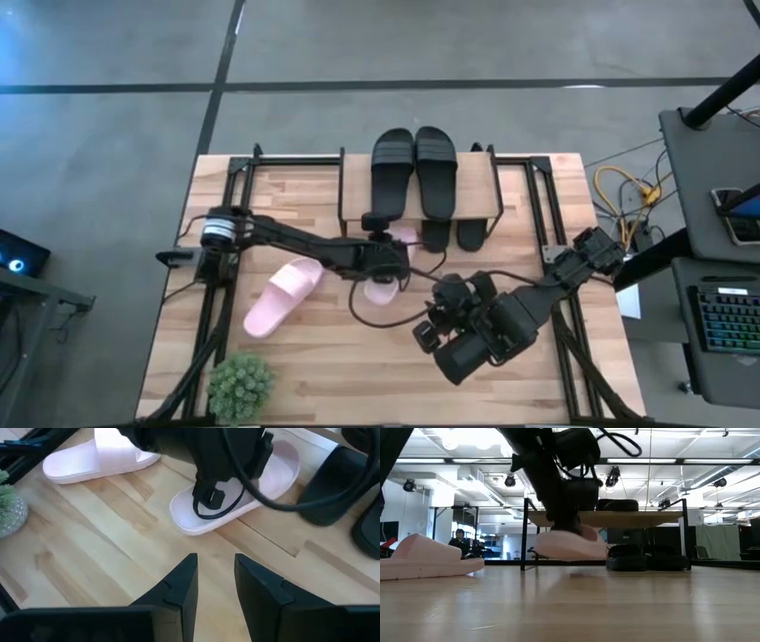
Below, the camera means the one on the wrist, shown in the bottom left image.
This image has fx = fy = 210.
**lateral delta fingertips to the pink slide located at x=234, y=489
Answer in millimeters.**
right 41 millimeters

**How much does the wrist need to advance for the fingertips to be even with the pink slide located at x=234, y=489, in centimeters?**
23.2 centimeters

